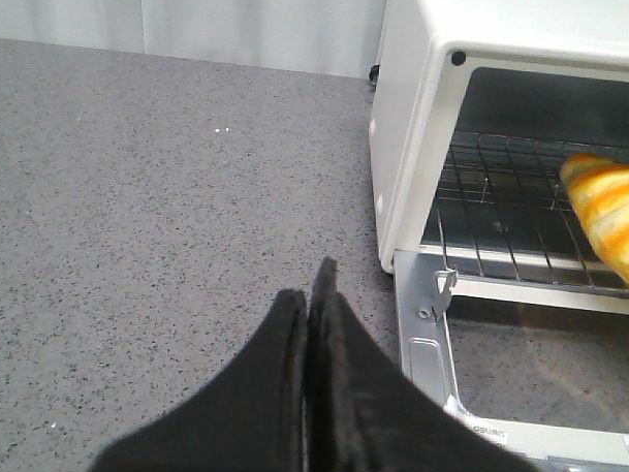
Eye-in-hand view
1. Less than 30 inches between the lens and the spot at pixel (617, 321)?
Yes
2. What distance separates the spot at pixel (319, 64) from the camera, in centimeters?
68.8
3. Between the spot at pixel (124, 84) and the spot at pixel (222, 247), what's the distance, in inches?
12.5
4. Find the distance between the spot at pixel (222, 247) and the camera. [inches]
16.5
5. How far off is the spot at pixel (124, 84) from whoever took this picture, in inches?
24.2
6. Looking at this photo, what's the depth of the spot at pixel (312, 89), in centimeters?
65.3
